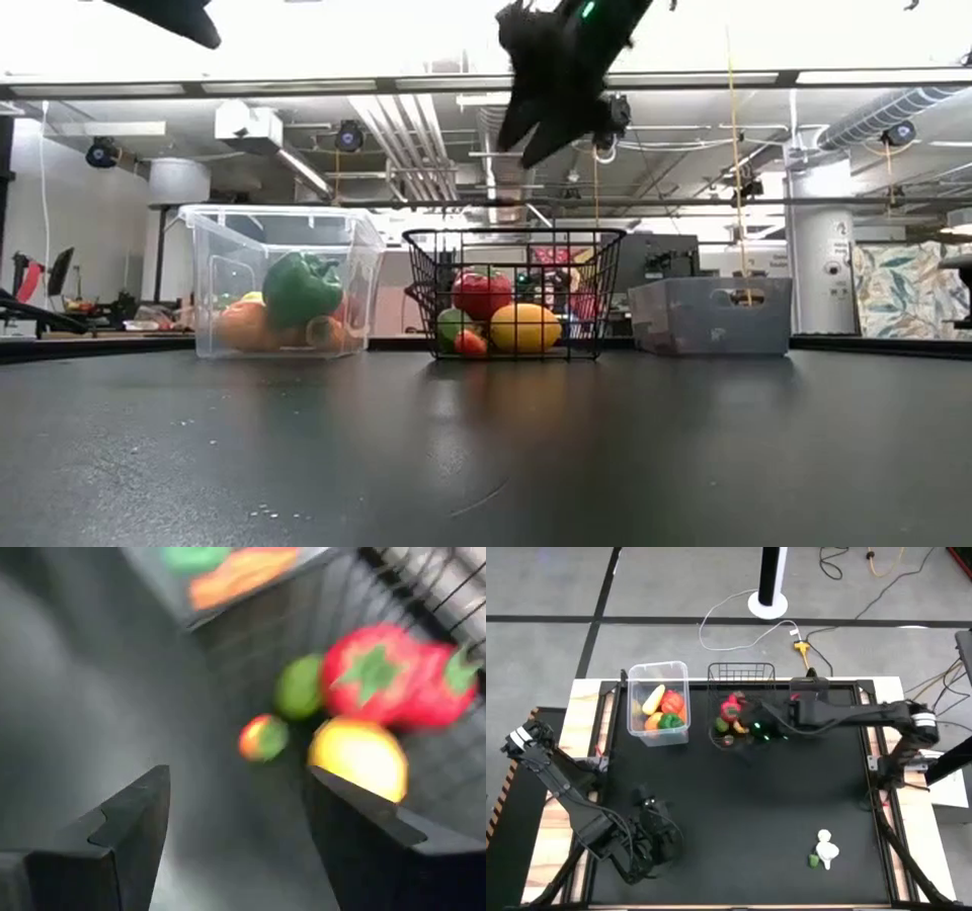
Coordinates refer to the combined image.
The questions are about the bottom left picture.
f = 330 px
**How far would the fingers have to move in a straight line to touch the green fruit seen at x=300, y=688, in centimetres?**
approx. 17.5 cm

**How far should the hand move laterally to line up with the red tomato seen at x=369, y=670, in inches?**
3.6 in right

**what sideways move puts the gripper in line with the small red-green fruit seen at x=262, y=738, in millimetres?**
30 mm right

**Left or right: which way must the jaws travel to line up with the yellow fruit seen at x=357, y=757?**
right

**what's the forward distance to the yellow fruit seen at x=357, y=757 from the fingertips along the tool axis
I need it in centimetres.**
approx. 12.4 cm

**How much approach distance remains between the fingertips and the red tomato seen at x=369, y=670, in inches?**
approx. 4.6 in

